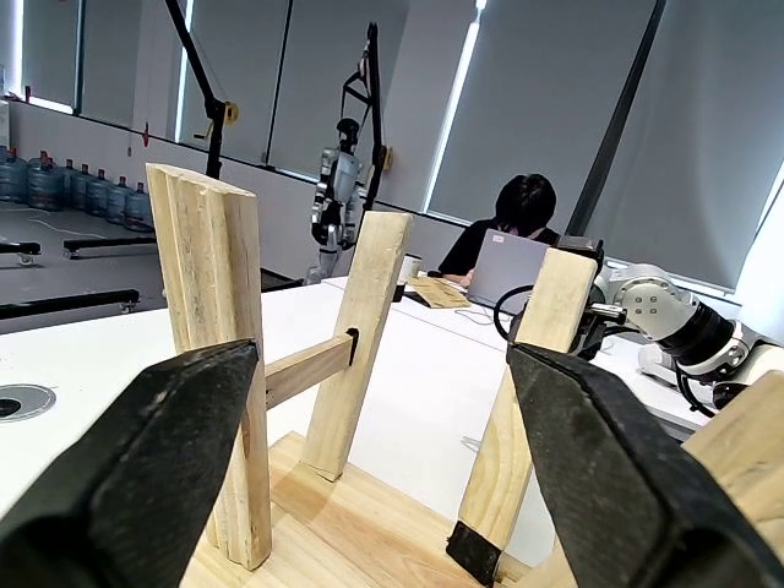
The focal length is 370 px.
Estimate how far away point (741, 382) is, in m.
0.345
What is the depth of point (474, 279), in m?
1.081
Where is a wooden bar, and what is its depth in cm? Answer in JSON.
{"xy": [374, 272], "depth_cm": 27.6}
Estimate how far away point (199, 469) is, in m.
0.070
